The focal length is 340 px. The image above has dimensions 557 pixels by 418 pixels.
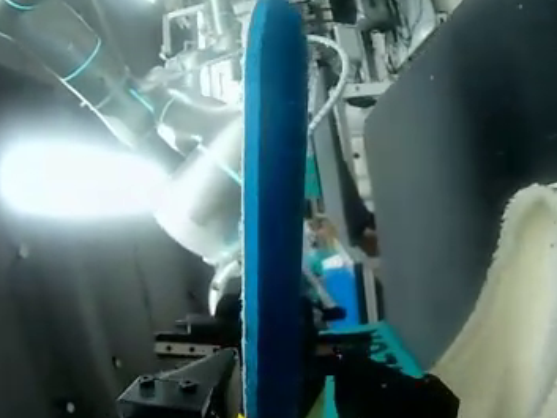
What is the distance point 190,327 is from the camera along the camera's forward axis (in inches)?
7.62

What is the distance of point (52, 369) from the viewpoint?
220.8 cm

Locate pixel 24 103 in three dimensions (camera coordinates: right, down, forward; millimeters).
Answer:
(-2256, -992, 2227)

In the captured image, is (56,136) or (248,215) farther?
(56,136)

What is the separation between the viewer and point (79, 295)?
2.80 metres

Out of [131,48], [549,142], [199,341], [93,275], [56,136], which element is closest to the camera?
[549,142]

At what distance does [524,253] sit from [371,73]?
3176mm

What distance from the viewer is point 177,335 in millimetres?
190

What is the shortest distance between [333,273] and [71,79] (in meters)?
1.26

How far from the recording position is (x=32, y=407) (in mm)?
1818

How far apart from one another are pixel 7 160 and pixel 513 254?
307.6cm

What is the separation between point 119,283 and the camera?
356.0 cm

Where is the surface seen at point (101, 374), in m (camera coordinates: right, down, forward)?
(-1.871, 1.690, 2.820)

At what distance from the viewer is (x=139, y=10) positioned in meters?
4.39

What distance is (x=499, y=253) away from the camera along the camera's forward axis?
0.398 feet

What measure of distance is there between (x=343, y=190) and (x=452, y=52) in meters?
0.99

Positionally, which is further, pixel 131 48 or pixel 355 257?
pixel 131 48

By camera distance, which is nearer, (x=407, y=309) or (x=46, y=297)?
(x=407, y=309)

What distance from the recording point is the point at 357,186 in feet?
3.92

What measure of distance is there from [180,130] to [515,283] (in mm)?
434

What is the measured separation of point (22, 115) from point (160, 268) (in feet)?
10.01

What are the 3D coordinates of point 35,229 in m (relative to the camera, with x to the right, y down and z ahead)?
(-2.146, 0.135, 2.373)

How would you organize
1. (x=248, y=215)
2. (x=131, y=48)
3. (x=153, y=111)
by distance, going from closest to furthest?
1. (x=248, y=215)
2. (x=153, y=111)
3. (x=131, y=48)
